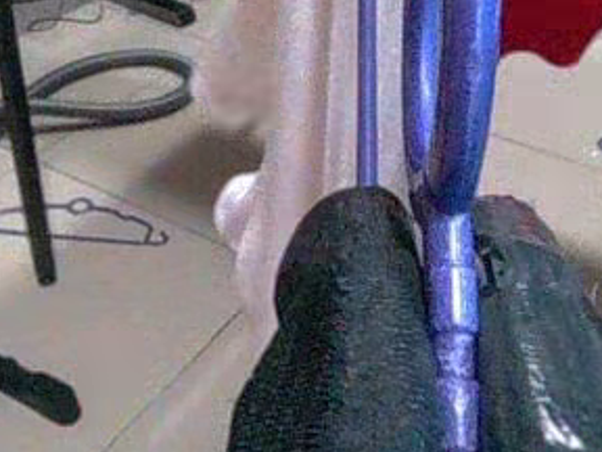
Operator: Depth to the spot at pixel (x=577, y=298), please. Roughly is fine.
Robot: roughly 0.07 m
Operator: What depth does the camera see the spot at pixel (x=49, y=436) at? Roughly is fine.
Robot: roughly 1.07 m
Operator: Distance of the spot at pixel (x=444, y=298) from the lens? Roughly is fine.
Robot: roughly 0.07 m
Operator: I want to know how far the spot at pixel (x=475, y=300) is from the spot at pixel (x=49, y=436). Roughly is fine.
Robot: roughly 1.08 m
